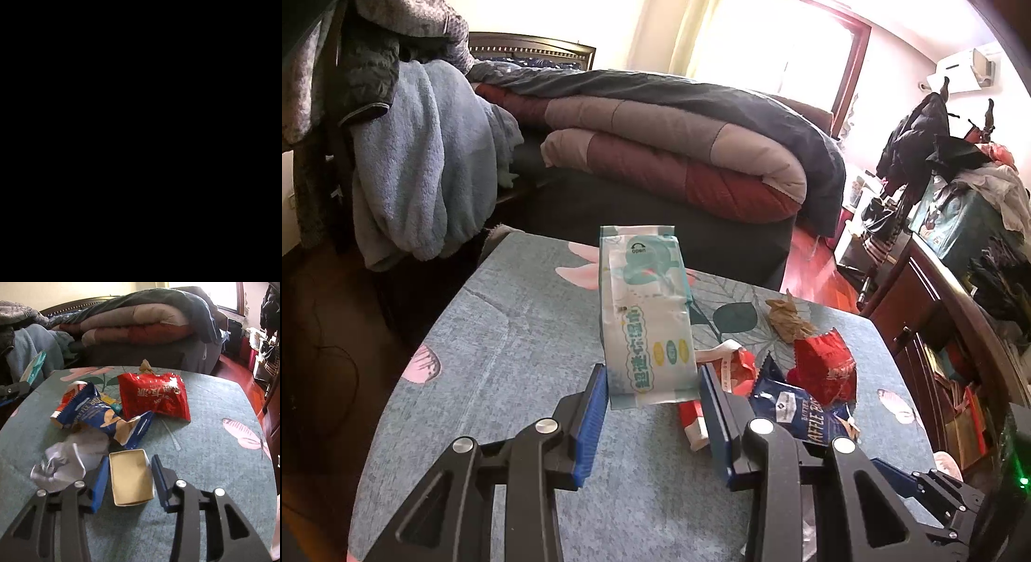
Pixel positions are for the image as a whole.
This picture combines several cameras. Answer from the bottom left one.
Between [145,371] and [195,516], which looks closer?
[195,516]

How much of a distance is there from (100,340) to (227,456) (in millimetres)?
646

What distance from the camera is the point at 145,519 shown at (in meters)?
0.104

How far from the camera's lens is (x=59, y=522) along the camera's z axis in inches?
3.62

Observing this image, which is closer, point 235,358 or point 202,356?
point 202,356

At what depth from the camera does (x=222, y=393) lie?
23.5 centimetres

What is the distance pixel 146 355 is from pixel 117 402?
13.00 inches

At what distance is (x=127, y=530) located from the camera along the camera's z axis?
96 millimetres

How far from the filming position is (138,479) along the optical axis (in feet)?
0.354

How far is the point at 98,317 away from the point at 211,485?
2.367 ft

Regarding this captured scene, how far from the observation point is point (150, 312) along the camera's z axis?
1.061 feet

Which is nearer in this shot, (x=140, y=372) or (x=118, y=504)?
(x=118, y=504)

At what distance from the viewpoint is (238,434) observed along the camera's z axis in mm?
163

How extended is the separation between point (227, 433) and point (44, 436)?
29.3 centimetres

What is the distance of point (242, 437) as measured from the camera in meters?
0.158

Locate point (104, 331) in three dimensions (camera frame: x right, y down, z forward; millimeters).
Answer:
(-155, -419, 485)

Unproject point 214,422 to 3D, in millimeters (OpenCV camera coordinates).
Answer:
(116, 0, 182)
